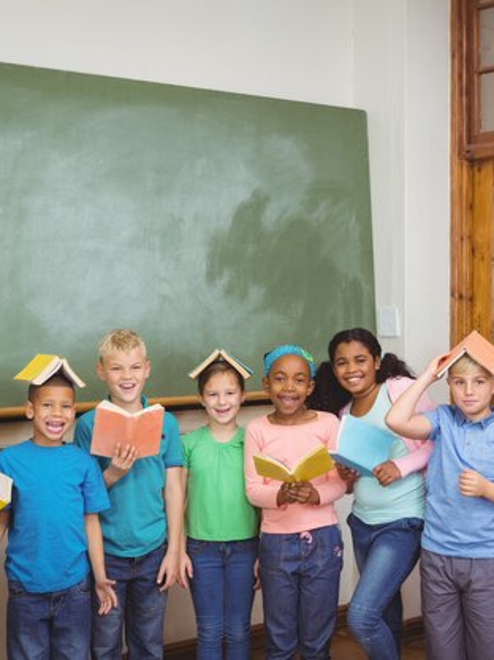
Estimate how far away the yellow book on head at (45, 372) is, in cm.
282.4
